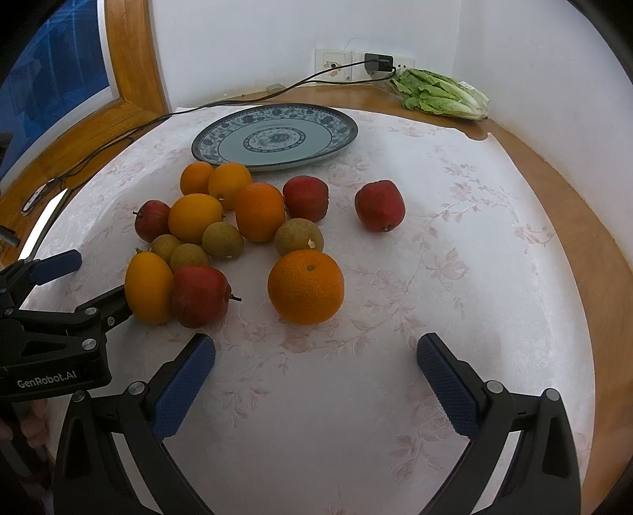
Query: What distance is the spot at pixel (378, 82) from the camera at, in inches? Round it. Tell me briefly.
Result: The estimated depth of the spot at pixel (378, 82) from the camera is 14 inches.
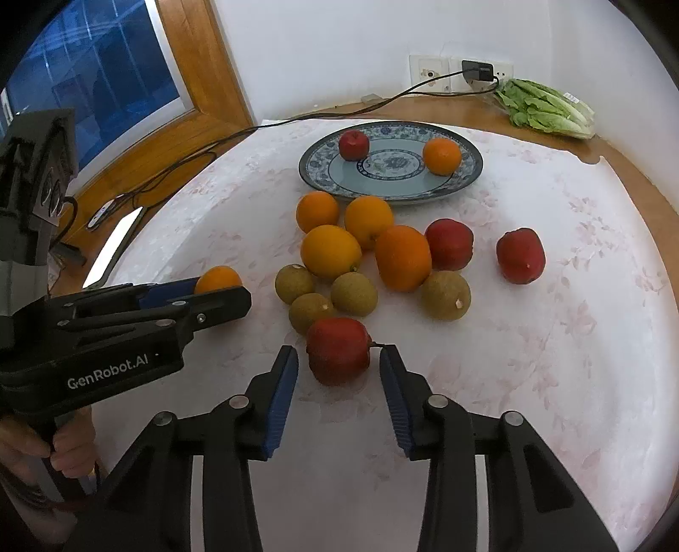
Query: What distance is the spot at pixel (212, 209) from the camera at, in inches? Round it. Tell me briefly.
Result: The estimated depth of the spot at pixel (212, 209) from the camera is 10 inches.
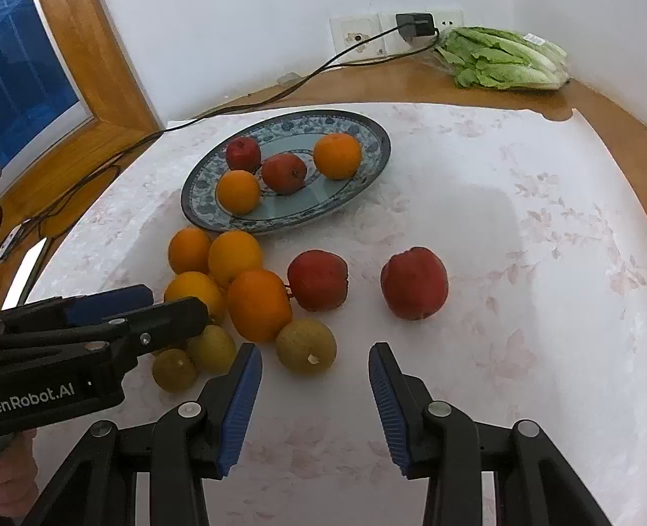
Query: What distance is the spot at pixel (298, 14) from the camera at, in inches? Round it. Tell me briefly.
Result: The estimated depth of the spot at pixel (298, 14) from the camera is 15 inches.
